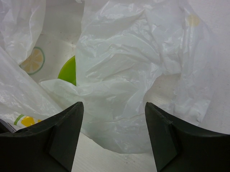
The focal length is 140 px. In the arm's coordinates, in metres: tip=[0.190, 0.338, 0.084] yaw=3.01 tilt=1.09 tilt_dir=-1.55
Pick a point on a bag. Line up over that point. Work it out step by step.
Bag: at (118, 68)
Spot straight below the gripper: (119, 106)
Offset right in the picture: about 0.000 m
Offset up in the picture: about 0.047 m
Picture right, in the arm's axes = (cos(yaw), sin(yaw)) = (cos(3.01), sin(3.01)) = (-0.991, 0.131)
Picture up, in the arm's axes = (-sin(yaw), cos(yaw)) = (-0.131, -0.991)
Move = offset right * picture right + offset up * picture up = 0.000 * (-0.991, 0.131) + 0.047 * (-0.131, -0.991) = (-0.006, -0.047) m
Target = tip + move = (0.190, 0.338) + (-0.006, -0.047) = (0.184, 0.291) m
Length of the move = sqrt((-0.006)^2 + (-0.047)^2) = 0.047 m
Lined up before moving (within 0.02 m)? 0.047 >= 0.02, so no
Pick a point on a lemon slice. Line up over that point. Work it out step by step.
Lemon slice: at (33, 61)
Spot straight below the gripper: (119, 106)
Offset right in the picture: about -0.210 m
Offset up in the picture: about 0.106 m
Picture right, in the arm's axes = (cos(yaw), sin(yaw)) = (cos(3.01), sin(3.01)) = (-0.991, 0.131)
Picture up, in the arm's axes = (-sin(yaw), cos(yaw)) = (-0.131, -0.991)
Move = offset right * picture right + offset up * picture up = -0.210 * (-0.991, 0.131) + 0.106 * (-0.131, -0.991) = (0.194, -0.133) m
Target = tip + move = (0.190, 0.338) + (0.194, -0.133) = (0.384, 0.205) m
Length of the move = sqrt(0.194^2 + (-0.133)^2) = 0.235 m
Lined up before moving (within 0.02 m)? 0.235 >= 0.02, so no
